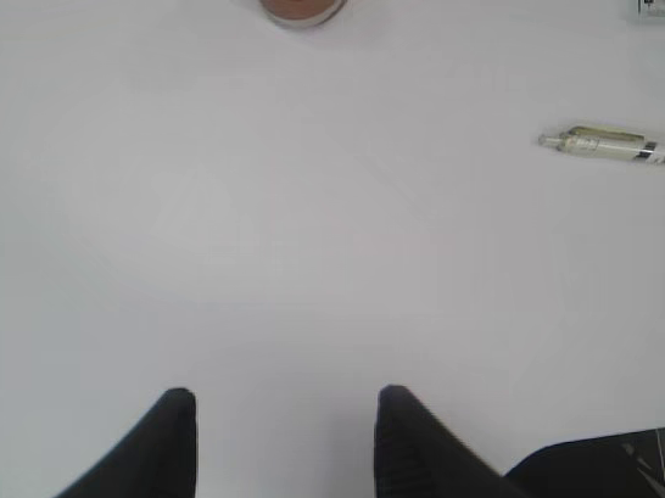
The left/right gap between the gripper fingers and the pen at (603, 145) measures 18.0 cm to the right.
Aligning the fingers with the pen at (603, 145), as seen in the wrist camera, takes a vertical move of 1.7 cm up.
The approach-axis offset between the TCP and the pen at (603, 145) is 24.4 cm.
